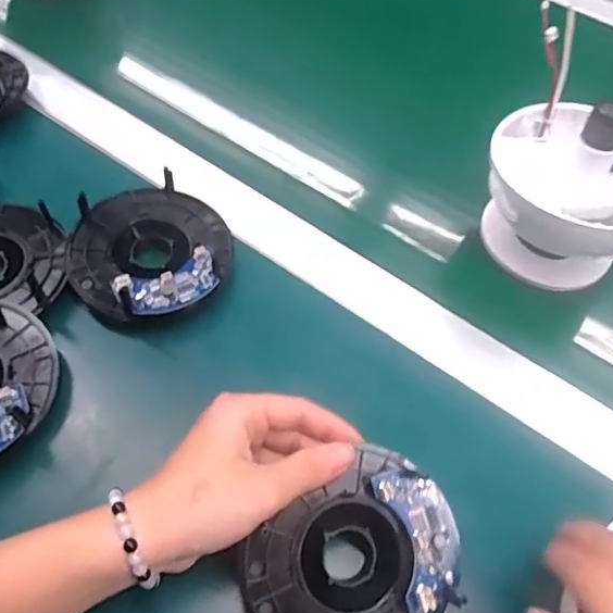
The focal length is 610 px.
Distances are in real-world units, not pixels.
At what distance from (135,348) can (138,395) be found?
3.3cm

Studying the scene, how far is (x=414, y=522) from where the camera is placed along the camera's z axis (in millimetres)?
291

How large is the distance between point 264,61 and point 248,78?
0.125 ft

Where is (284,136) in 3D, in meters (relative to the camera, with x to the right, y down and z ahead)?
(-0.039, -0.297, 1.064)

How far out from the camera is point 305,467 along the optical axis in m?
0.28

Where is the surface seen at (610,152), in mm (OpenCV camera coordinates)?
(186, -94, 370)

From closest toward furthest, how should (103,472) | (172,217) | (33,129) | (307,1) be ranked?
(103,472) → (172,217) → (33,129) → (307,1)

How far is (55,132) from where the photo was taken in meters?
0.50

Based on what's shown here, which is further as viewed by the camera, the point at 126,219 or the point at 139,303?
the point at 126,219

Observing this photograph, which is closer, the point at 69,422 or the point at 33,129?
the point at 69,422

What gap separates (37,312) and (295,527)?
7.99 inches

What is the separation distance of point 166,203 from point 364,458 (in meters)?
0.22

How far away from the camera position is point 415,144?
1.13 metres

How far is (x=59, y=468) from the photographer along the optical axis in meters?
0.34

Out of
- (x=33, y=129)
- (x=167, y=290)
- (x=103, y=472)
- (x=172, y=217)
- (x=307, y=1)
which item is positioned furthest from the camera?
(x=307, y=1)

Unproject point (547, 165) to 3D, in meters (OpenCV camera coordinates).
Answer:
(0.151, -0.088, 0.379)

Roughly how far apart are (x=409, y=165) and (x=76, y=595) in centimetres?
101.5

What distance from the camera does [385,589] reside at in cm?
29.0

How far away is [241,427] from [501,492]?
175 mm

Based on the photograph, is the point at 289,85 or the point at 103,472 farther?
the point at 289,85

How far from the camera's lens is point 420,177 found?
1.16 metres

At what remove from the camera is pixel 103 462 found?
0.33 metres

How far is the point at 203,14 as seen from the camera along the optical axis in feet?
3.00
